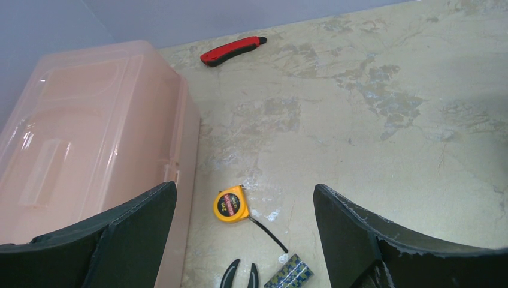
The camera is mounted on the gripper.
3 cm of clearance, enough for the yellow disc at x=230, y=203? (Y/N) N
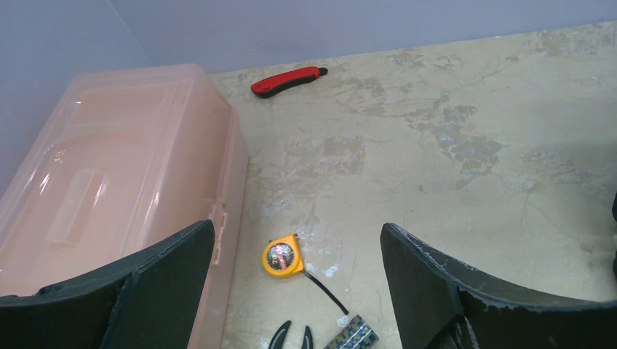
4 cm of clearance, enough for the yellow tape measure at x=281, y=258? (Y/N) N
